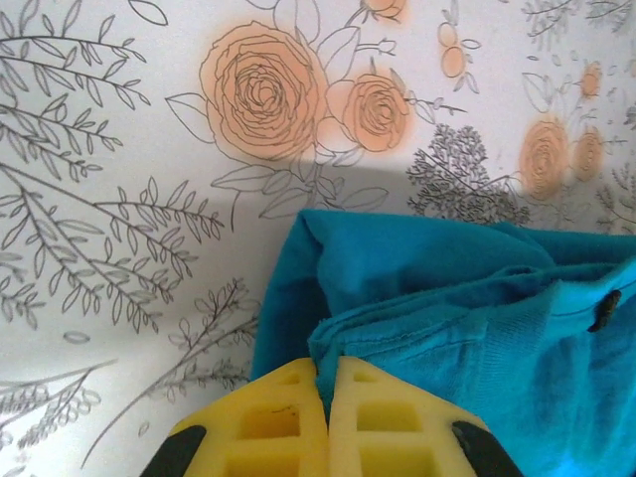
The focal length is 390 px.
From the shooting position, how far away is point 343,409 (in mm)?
68

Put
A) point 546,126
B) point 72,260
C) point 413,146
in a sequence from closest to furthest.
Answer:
point 72,260 < point 413,146 < point 546,126

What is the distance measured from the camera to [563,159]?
0.653 ft

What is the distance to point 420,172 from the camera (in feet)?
0.490

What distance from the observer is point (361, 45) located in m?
0.128

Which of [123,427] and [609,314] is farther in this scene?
[609,314]

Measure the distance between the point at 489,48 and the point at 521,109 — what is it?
1.32 inches

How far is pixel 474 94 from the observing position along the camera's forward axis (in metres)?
0.158

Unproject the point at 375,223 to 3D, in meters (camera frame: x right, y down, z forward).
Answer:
(0.017, -0.005, 0.123)

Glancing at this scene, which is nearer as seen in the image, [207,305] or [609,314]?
[207,305]

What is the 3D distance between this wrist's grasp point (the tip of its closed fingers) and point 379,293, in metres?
0.035

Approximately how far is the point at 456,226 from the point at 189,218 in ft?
0.301

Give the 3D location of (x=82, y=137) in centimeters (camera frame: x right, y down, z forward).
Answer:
(-5.8, -2.5, 9.3)

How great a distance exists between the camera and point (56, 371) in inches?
3.82

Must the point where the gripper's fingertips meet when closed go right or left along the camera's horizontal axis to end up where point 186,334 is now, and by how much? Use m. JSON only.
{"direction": "left", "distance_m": 0.041}

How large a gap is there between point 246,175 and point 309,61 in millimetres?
41

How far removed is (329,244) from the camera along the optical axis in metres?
0.113

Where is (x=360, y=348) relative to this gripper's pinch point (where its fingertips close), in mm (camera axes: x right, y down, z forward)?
(8, -6, 5)

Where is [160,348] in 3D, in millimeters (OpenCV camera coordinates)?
(-46, 31, 109)

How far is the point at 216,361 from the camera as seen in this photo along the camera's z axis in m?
0.118

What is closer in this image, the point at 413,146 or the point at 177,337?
the point at 177,337

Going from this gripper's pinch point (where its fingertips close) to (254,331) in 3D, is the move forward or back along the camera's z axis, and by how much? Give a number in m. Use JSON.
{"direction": "forward", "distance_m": 0.030}

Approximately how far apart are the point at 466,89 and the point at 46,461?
0.604 feet

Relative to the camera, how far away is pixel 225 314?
0.118 meters

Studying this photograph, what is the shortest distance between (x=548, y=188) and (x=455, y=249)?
9.5 cm

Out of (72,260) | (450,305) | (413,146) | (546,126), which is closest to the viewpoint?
(72,260)
